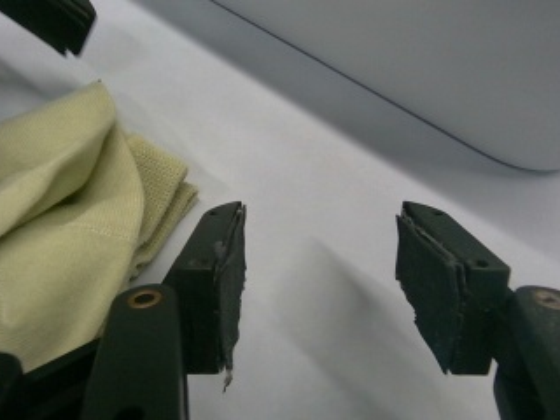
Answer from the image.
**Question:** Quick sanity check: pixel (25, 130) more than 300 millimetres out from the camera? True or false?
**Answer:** False

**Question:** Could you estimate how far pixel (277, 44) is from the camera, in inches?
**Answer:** 7.6 inches

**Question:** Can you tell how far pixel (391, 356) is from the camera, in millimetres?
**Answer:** 113 millimetres

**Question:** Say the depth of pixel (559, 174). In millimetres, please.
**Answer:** 146 millimetres

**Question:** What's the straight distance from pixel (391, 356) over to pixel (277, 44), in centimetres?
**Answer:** 15.4 centimetres

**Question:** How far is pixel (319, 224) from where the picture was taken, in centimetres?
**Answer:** 13.7 centimetres

